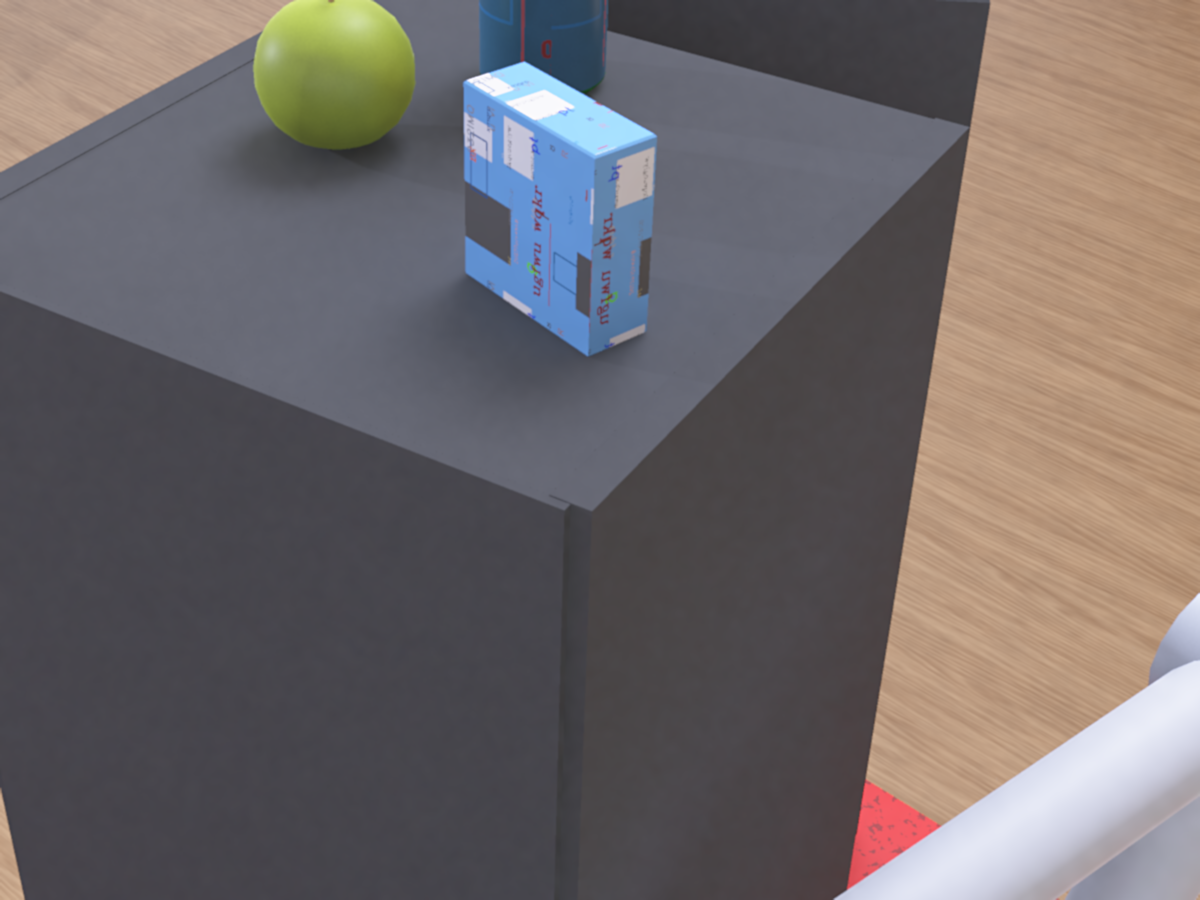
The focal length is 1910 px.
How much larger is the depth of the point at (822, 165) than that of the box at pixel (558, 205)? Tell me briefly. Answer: About 13.6 cm.
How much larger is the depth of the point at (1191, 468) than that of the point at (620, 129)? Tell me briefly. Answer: About 198.1 cm.
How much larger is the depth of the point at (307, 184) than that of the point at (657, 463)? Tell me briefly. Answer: About 12.5 cm.
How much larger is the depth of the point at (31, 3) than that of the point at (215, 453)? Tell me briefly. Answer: About 306.9 cm.
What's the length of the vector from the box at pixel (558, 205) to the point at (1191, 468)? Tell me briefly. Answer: ~213.6 cm
